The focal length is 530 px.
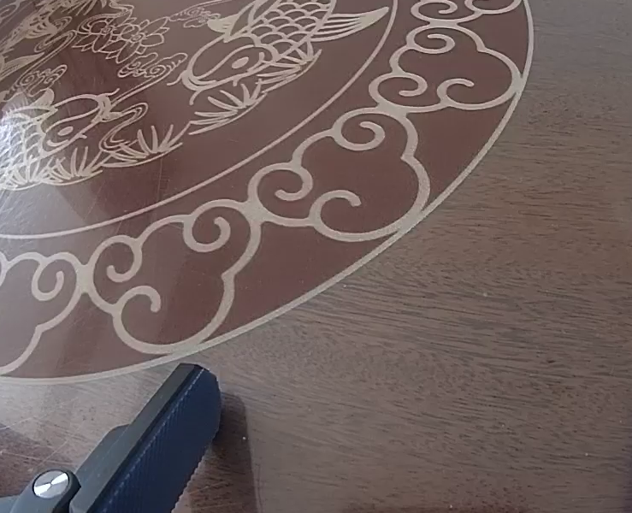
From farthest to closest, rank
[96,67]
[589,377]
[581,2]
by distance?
[96,67] → [581,2] → [589,377]

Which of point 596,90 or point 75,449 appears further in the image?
point 596,90

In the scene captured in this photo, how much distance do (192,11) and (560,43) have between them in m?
0.164

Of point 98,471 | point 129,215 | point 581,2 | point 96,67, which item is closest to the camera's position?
point 98,471

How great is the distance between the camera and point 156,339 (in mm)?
135

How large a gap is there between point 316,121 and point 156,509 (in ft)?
0.406

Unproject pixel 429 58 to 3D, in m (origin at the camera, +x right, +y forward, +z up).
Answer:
(0.039, 0.175, 0.071)

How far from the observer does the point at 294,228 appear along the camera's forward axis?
146 mm

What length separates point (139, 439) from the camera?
90 millimetres

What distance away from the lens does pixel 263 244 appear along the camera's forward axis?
145mm

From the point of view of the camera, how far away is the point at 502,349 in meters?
0.116

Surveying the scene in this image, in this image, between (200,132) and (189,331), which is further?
(200,132)

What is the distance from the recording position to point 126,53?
215mm

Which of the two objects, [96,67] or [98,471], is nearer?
[98,471]

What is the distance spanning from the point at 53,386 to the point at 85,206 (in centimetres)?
6.2

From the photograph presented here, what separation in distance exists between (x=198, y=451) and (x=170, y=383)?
0.62 inches

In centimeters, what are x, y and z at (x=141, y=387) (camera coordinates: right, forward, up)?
(-4.6, 12.9, -3.4)

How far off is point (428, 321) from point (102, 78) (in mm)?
174

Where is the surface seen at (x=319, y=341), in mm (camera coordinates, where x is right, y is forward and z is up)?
(0, 126, -20)

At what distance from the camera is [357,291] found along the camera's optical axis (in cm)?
13.1

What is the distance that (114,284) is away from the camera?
5.81 inches

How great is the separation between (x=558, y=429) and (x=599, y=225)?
5.8cm

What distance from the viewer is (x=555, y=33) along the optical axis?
17.4 cm
